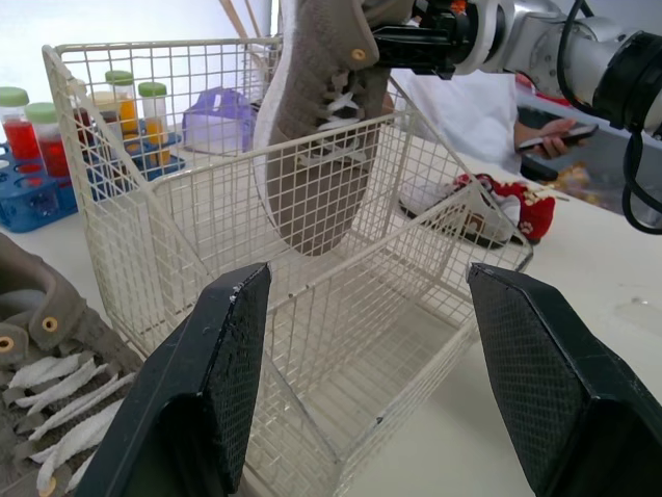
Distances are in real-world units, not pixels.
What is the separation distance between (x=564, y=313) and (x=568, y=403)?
0.016m

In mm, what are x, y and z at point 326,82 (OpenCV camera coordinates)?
(-3, -110, 269)

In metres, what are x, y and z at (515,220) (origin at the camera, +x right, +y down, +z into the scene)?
(0.235, -0.035, 0.518)

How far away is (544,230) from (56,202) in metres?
0.595

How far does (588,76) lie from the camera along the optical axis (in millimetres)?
296

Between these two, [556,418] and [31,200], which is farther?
[31,200]

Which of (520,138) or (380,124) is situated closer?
(380,124)

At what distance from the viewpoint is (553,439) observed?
0.211 feet

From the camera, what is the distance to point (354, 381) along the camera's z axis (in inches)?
13.03

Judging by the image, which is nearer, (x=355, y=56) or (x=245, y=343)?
(x=245, y=343)

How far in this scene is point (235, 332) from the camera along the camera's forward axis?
0.232 feet

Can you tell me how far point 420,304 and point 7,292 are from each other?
0.338 meters

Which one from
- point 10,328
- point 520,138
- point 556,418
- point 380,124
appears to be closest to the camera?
point 556,418

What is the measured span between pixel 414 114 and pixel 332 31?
0.403ft

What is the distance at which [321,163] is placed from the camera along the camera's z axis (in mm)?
299

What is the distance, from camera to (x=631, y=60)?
0.277m

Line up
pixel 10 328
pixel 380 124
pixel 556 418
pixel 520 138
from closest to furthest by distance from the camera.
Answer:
pixel 556 418, pixel 10 328, pixel 380 124, pixel 520 138

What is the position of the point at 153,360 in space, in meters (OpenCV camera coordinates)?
(-0.028, 0.018, 0.064)

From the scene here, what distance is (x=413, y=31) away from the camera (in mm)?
280

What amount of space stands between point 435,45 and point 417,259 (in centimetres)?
21.0

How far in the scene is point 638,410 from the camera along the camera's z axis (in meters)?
0.055

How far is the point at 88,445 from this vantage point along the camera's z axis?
7.98 inches

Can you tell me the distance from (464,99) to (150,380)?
1.000 m
